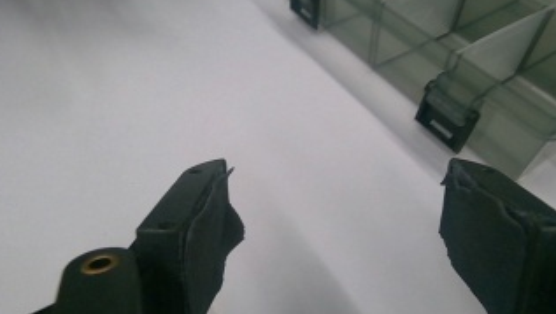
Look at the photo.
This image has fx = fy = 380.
Which is further into the scene, the spot at 288,74 or the box located at 493,37?
the spot at 288,74
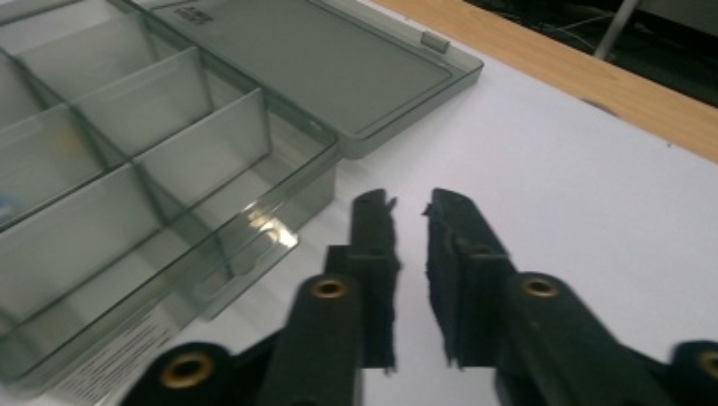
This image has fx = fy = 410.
Which is further into the scene, the spot at 199,285 or the spot at 397,109?
the spot at 397,109
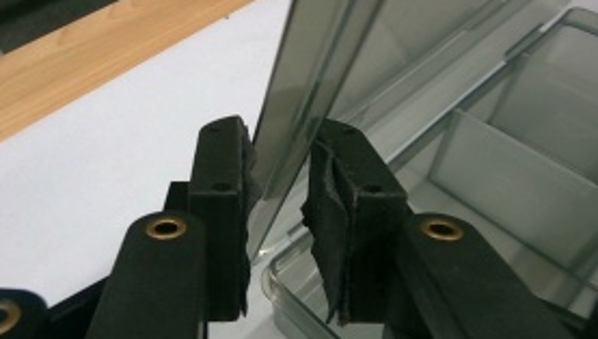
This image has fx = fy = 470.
Which is further into the scene, the spot at 39,74 or the spot at 150,165?
the spot at 39,74
